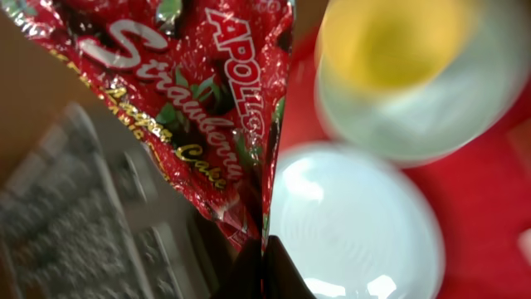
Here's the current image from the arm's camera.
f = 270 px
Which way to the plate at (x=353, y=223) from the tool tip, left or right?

Right

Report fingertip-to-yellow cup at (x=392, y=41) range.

0.185 m

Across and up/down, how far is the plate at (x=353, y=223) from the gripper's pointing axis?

Right: 0.086 m, then down: 0.102 m

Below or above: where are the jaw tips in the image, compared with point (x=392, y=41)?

Below

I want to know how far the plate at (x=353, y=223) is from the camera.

0.260 m

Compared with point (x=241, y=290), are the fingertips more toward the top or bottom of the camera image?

Top

